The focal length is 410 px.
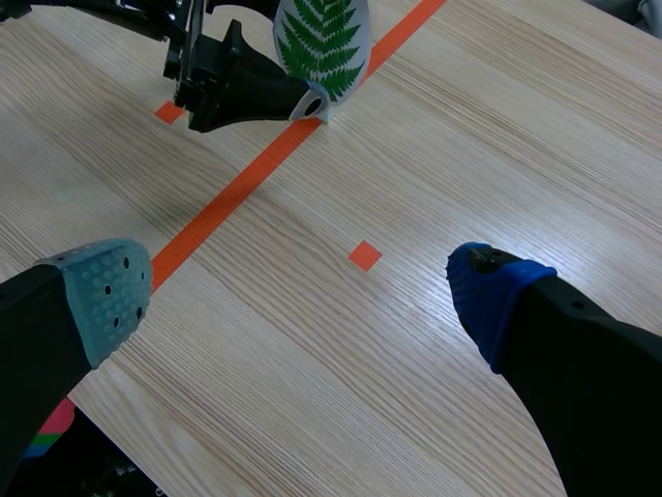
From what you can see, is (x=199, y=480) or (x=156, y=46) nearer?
(x=199, y=480)

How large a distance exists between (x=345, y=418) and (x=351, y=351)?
46mm

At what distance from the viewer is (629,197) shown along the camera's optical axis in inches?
14.20

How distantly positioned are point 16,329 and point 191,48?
0.21m

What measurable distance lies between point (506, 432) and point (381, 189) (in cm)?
20.8

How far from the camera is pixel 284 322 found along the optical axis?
30.2cm

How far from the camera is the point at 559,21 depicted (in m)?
0.44

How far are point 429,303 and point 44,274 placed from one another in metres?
0.27

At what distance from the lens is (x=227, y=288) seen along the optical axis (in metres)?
0.31

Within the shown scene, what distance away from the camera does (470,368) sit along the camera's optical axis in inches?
11.76

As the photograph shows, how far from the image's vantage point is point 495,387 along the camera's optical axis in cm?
29.4

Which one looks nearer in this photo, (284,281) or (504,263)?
(504,263)

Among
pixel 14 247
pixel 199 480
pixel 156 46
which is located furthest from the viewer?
pixel 156 46

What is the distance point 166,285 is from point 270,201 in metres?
0.10

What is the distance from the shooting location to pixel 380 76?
39.5 centimetres

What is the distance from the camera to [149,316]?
297 mm

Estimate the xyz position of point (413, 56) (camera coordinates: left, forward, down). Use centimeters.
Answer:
(-7.7, 40.7, -19.2)

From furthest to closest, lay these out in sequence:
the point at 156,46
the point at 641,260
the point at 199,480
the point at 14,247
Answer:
the point at 156,46 > the point at 641,260 > the point at 14,247 > the point at 199,480

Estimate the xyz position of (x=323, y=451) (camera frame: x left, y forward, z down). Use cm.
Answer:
(1.0, 27.1, 13.9)

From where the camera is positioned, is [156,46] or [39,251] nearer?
[39,251]

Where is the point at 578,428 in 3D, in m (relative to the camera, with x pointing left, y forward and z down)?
(-0.044, 0.073, 0.033)

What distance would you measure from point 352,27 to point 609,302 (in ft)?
0.96

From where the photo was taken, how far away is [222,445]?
26.9 cm
